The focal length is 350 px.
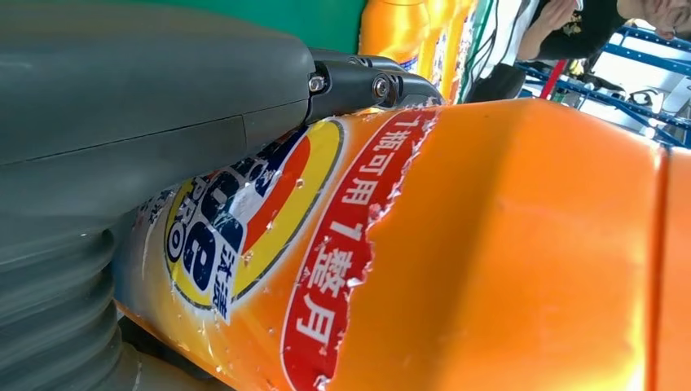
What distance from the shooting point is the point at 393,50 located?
37.5 centimetres

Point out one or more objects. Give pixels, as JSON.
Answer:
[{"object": "bottle", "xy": [489, 243]}]
